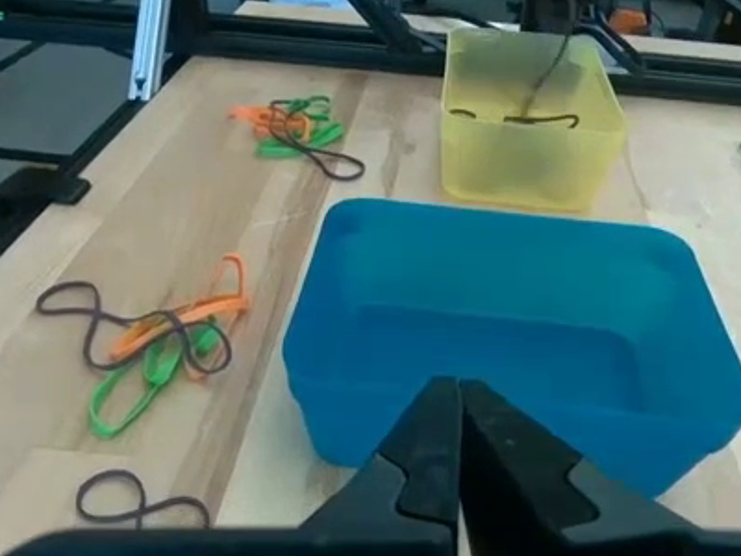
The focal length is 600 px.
Gust hitting the blue basket at pixel (556, 306) on its outward-facing side: would it move left or right in the photo?
[A] right [B] left
Answer: [B] left
Seen through the back of a slide of this image, which side holds the yellow basket at pixel (515, 164), right or left?
[A] left [B] right
Answer: [A] left
